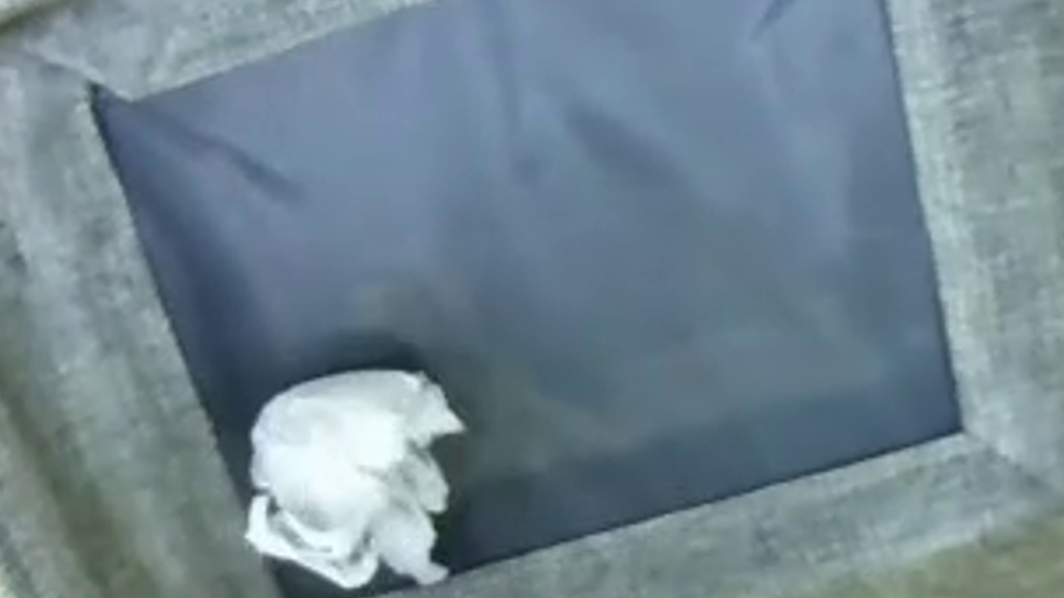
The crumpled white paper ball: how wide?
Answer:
Maybe 54 millimeters.
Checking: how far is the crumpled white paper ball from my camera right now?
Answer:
318 millimeters.
